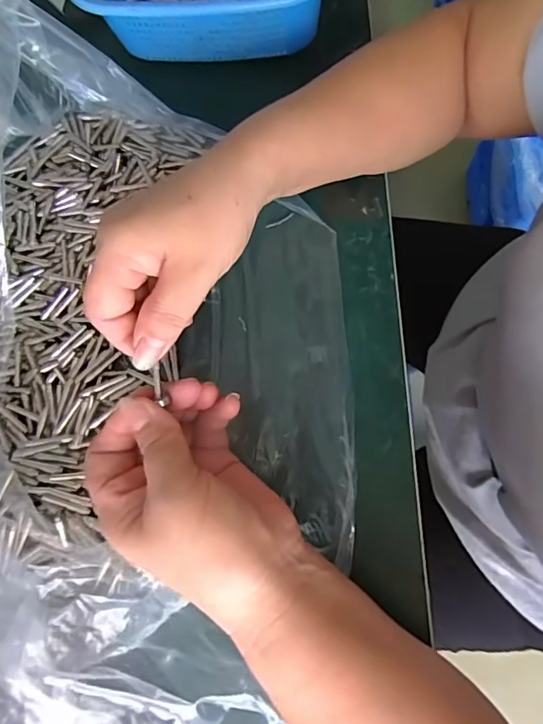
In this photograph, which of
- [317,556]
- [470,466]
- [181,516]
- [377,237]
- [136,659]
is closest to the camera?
[181,516]

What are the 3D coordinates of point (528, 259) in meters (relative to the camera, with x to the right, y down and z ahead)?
(0.157, -0.064, 0.279)

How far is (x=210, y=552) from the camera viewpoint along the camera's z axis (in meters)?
0.23

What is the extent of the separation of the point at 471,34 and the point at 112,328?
0.28 meters

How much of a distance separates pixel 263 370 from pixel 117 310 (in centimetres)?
11.0

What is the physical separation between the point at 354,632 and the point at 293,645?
3.3cm

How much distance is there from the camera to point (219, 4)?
29.4 centimetres

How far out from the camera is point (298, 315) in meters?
0.33

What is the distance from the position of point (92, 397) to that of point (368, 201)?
0.766 feet

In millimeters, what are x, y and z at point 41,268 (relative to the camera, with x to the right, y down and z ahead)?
(-163, -70, 344)

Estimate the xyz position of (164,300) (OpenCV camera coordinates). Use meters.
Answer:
(-0.054, -0.034, 0.243)

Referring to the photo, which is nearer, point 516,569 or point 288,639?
point 288,639

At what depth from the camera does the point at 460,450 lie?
16.43 inches

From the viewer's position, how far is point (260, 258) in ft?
1.10

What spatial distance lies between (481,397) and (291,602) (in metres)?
0.25

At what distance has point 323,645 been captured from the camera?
0.23m

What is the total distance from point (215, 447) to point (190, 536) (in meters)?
0.07

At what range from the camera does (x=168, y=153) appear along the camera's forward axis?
1.178 ft

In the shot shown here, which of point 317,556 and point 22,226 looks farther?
point 22,226

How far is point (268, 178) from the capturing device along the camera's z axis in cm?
24.3

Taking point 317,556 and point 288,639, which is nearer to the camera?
point 288,639

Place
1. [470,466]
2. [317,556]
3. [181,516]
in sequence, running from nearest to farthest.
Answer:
[181,516] < [317,556] < [470,466]

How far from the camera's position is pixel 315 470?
300 mm
